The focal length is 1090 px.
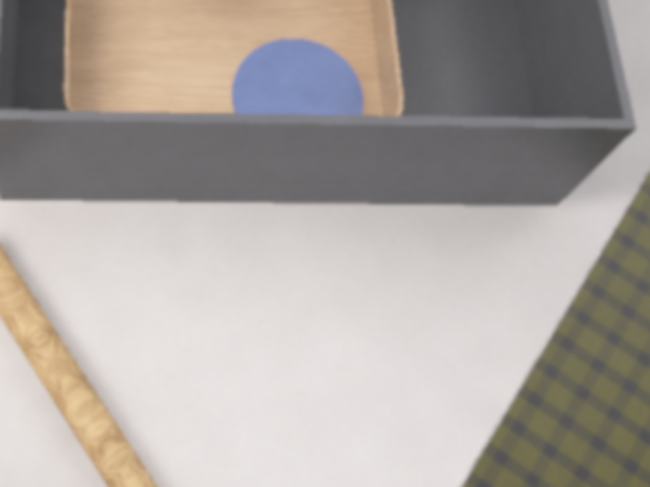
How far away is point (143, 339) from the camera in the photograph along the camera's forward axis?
2.275 feet

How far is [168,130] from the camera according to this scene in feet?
2.063

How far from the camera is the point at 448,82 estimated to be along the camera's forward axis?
2.628 ft

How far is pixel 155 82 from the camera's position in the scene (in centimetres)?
75.3

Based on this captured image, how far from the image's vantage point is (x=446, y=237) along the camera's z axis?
29.94 inches

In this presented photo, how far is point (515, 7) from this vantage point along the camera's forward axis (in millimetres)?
835

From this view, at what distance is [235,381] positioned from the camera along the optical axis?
2.285 ft
